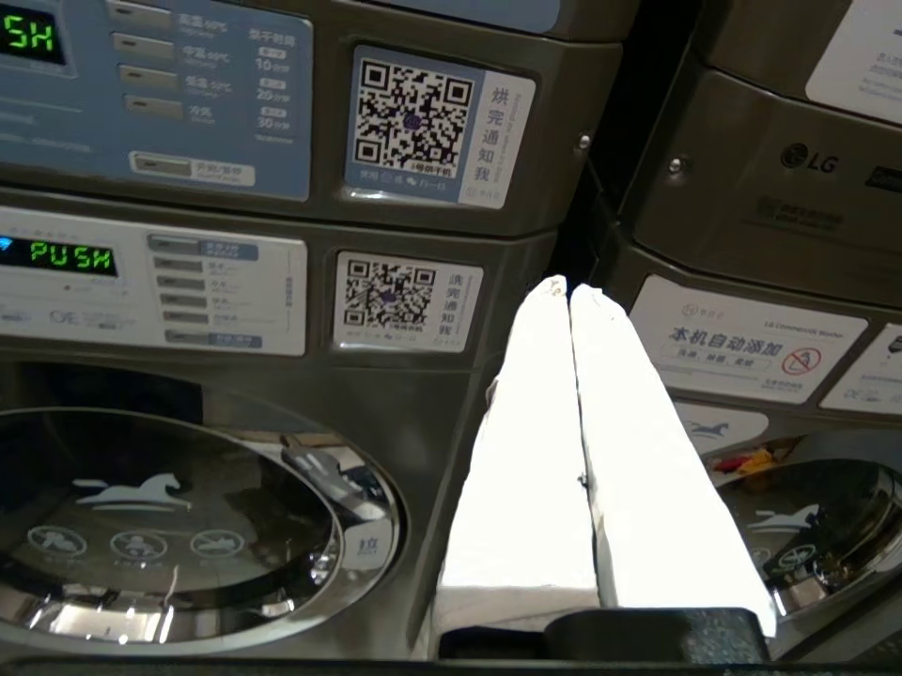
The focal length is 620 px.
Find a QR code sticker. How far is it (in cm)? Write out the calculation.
Pixel: (412, 99)
Edges: (357, 108), (465, 130)
Size in the image = √((465 − 357)² + (130 − 108)²) = 110 px
Real size ≈ 6.1 cm
Distance from the camera = focal length × real size ÷ size in the image = 620 × 6.1 ÷ 110 = 34.4 cm
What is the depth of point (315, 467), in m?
0.583
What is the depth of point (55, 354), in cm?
43.1
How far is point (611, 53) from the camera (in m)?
0.359
